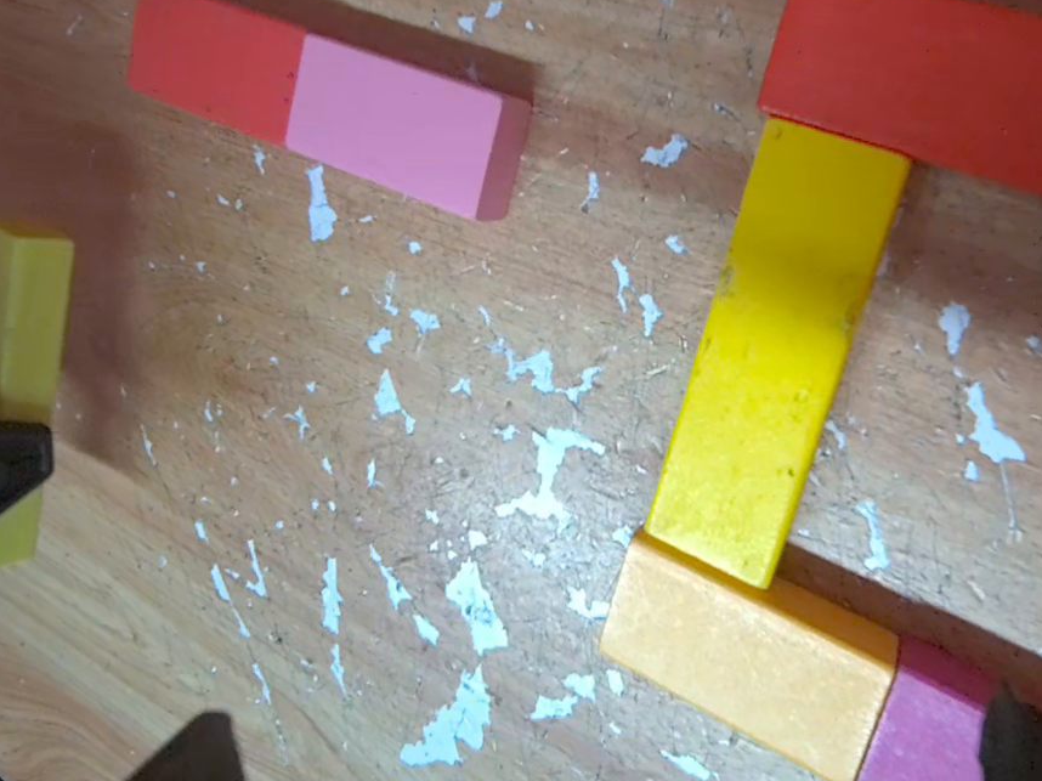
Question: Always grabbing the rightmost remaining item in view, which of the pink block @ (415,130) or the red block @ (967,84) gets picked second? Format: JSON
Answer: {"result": "the pink block"}

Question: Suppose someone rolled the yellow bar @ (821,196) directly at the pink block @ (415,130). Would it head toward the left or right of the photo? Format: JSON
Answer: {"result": "left"}

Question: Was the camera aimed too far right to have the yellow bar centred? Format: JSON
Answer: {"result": "no"}

